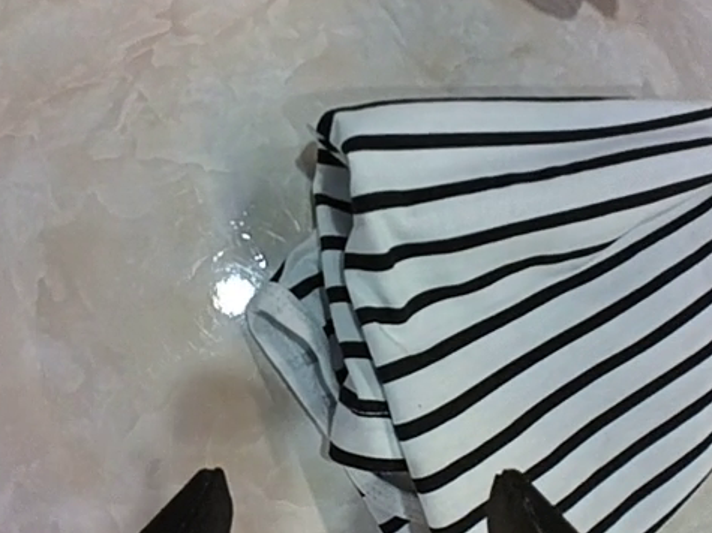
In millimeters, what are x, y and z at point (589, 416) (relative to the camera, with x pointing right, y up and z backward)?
(88, -58, -175)

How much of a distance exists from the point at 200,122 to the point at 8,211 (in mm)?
84

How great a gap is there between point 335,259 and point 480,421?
0.239ft

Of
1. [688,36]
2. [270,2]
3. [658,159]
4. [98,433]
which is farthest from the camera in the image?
[688,36]

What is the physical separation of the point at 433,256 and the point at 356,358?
40mm

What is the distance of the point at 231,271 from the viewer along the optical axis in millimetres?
181

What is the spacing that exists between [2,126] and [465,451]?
21.2 centimetres

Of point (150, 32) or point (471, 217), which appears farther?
point (150, 32)

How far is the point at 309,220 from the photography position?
0.191 m

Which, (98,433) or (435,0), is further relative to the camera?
(435,0)

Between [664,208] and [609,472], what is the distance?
109mm

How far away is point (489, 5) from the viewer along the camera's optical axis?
23.4cm

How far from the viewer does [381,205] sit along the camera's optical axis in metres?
0.151

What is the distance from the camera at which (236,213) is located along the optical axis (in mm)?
185

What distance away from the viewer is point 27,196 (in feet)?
0.545

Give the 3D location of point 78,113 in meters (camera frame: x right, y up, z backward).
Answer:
(-0.111, 0.060, -0.176)

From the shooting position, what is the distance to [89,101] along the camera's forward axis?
0.583 ft

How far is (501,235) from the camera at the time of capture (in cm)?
16.5

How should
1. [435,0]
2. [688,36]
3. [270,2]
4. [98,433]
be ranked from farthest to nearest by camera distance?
[688,36], [435,0], [270,2], [98,433]

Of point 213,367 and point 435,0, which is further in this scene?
point 435,0

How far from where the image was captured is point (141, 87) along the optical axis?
18.4cm

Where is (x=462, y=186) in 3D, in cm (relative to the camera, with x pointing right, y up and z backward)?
(3.4, 2.6, -16.1)

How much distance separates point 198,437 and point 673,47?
351 mm
